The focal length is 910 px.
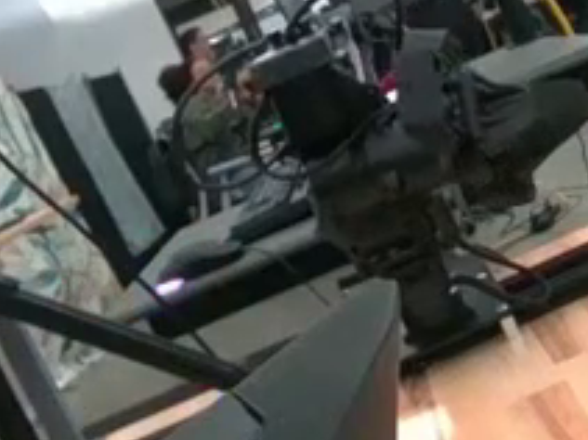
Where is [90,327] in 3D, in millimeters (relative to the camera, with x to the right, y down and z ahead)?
(-157, 84, 760)

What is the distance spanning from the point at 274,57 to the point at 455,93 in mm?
130

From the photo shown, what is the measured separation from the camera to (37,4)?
513.0 centimetres

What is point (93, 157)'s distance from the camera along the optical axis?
4896 millimetres

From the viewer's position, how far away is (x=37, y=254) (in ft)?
12.882

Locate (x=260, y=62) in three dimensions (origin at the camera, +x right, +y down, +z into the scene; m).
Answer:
(-0.021, -0.107, 0.620)

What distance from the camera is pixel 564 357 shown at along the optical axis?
0.647m

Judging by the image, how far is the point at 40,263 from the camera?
3915 millimetres

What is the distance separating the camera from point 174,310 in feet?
3.868

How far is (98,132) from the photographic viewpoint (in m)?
4.960

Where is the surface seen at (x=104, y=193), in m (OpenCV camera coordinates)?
(-0.950, -0.145, 4.879)

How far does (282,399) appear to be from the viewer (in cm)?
7.5

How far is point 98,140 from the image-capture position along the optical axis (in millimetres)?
4947
